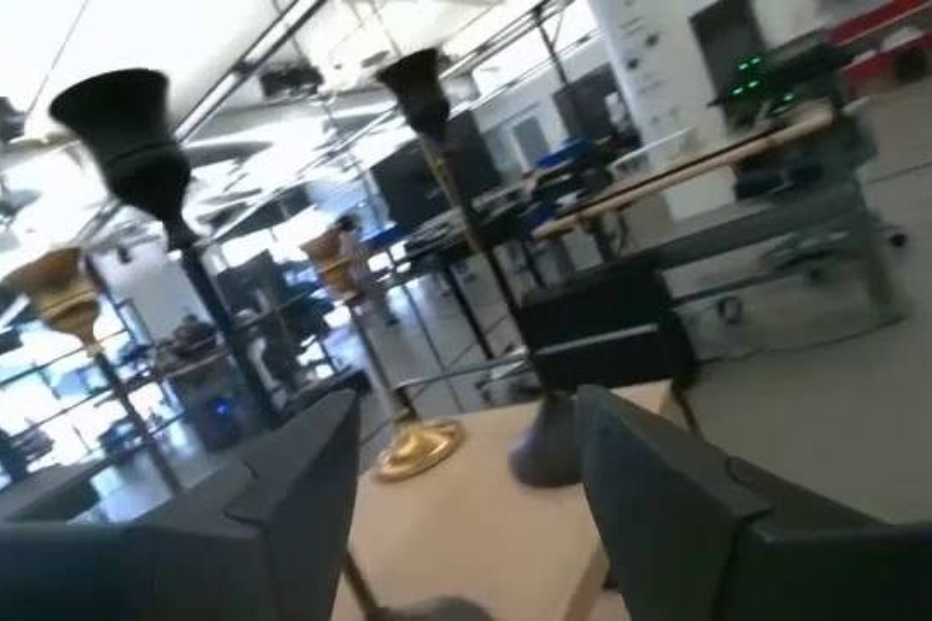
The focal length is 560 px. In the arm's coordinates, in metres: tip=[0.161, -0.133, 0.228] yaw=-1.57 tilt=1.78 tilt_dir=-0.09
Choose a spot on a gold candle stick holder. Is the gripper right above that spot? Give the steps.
Gold candle stick holder: pixel (427, 442)
Spot straight below the gripper: below the picture
Error right in the picture ≈ -0.048 m
Error up in the picture ≈ 0.244 m
Picture right, in the arm's axes = (cos(yaw), sin(yaw)) = (cos(-1.57), sin(-1.57)) = (0.001, -1.000)
Picture up, in the arm's axes = (-sin(yaw), cos(yaw)) = (1.000, 0.001)
Move = error right × picture right + error up × picture up = -0.048 × (0.001, -1.000) + 0.244 × (1.000, 0.001) = (0.244, 0.048) m
Goal = tip + move = (0.161, -0.133) + (0.244, 0.048) = (0.405, -0.085) m
Length of the move = √(0.244² + 0.048²) = 0.249 m
Lined up (within 0.02 m)? 0.249 ≥ 0.02, so no
